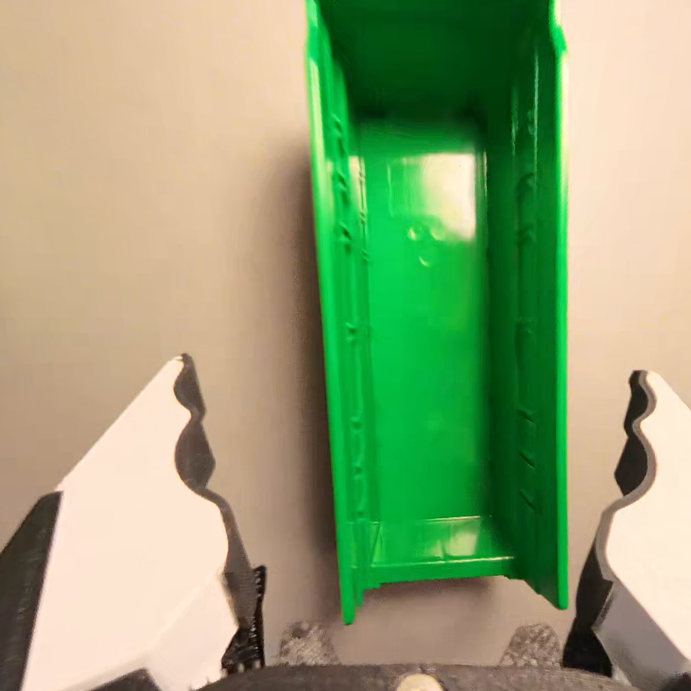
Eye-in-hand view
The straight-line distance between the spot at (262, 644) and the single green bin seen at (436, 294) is 0.27 m.
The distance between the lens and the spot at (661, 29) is 0.27 m.
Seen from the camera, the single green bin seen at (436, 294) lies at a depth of 0.29 m.
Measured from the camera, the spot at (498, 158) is 0.26 m away.
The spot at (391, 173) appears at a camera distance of 0.29 m.
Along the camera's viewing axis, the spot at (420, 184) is 0.28 m out.
